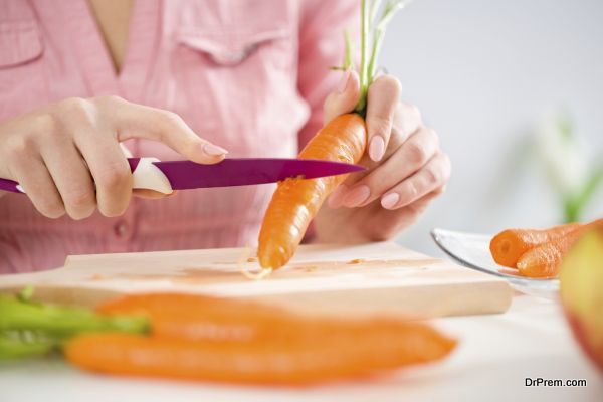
1. I'd like the real length of the whole carrot on table at (254, 356), please. (Unit: cm) Roughly is fine. Spell it out.
seventeen centimetres
2. closer one? the whole carrot on table at (254, 356) / the carrot in bowl at (524, 242)
the whole carrot on table
3. How far apart are the whole carrot on table at (254, 356) and the carrot in bowl at (524, 242) in real space, point to point? (Unit: cm) Roughly is fine. Spell it out.
twenty-six centimetres
